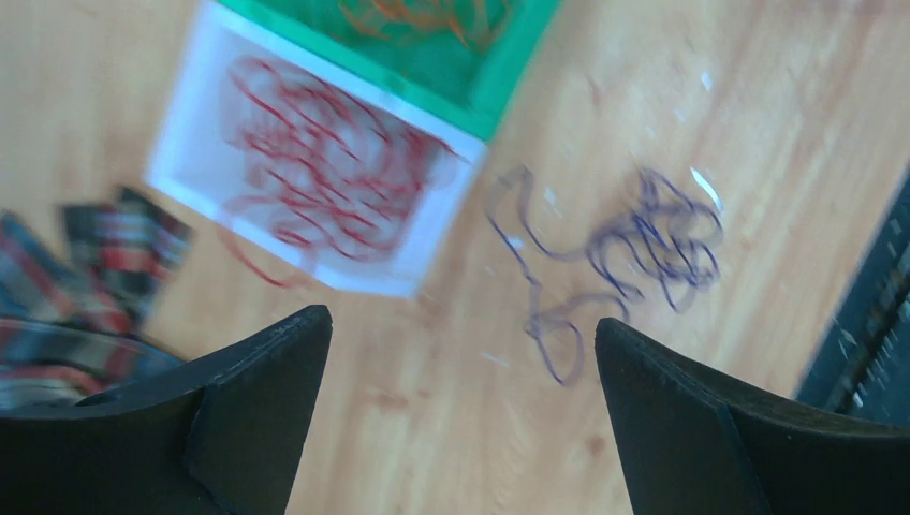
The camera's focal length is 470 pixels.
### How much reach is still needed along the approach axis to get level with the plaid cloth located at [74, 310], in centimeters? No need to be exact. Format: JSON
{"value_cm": 14}

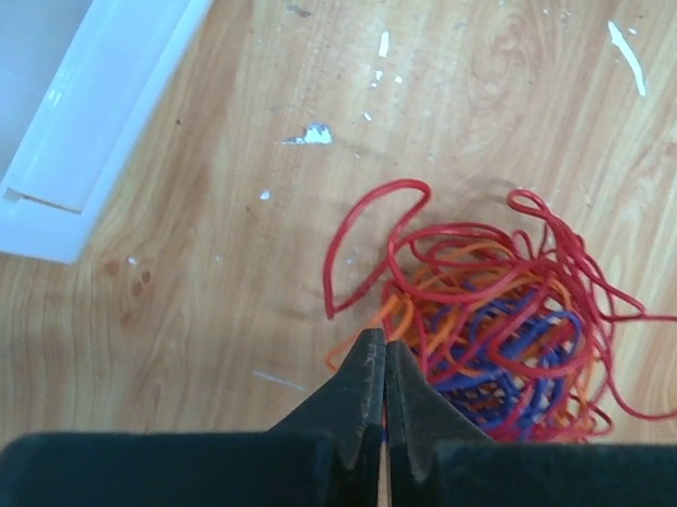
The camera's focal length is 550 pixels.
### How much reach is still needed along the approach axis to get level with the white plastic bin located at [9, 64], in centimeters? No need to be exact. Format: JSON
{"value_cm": 8}

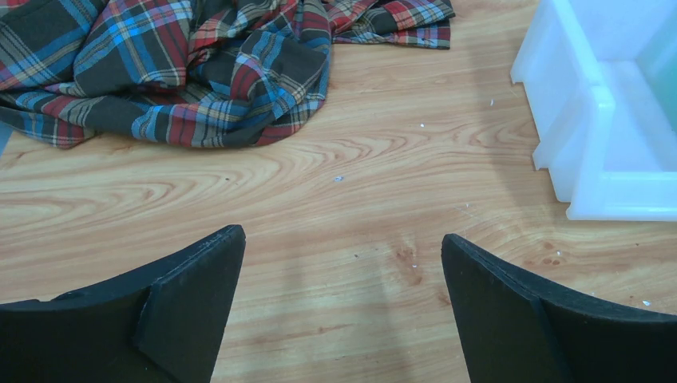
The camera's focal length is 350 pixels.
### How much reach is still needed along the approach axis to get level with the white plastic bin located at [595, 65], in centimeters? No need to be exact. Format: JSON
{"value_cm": 10}

